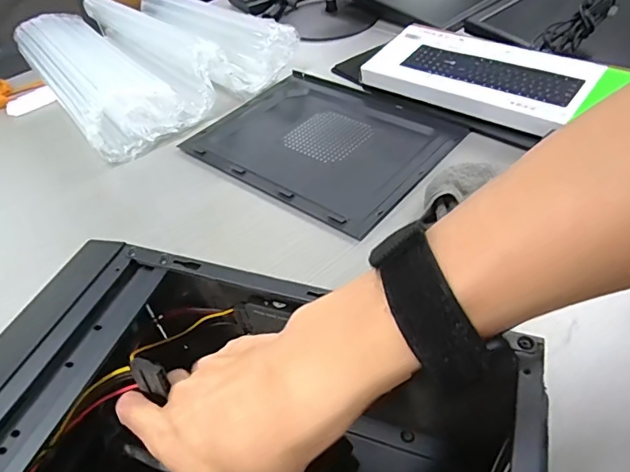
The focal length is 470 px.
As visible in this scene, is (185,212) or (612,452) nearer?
(612,452)

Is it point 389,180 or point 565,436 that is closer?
point 565,436

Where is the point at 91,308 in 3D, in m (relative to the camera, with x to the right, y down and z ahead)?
(-0.139, 0.045, 0.289)

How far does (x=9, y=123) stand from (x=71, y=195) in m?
0.264

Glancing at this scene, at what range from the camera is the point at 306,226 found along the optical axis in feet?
1.856

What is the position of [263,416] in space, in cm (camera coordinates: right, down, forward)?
(-2.1, 7.3, 18.8)

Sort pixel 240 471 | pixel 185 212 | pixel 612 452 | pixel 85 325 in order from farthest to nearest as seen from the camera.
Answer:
pixel 185 212 → pixel 612 452 → pixel 85 325 → pixel 240 471

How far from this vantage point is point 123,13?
928 millimetres

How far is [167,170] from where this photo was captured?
2.236 feet

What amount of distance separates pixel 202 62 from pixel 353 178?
0.976 ft

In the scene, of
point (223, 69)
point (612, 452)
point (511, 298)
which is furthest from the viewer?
point (223, 69)

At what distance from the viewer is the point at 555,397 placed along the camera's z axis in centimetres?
38.5

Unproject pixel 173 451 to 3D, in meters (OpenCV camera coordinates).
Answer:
(-0.068, 0.103, 0.224)

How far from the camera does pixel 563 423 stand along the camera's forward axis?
14.66 inches

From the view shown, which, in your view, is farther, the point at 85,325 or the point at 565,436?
the point at 565,436

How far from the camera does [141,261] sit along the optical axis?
1.004ft

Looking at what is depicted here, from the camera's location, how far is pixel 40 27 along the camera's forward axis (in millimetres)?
880

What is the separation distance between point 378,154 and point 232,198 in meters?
0.210

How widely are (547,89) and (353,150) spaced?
0.263 m

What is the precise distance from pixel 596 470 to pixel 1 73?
122.6cm

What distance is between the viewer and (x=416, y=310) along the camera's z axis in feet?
0.496

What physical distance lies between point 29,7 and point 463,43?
96.7 centimetres

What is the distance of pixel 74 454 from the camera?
12.68 inches
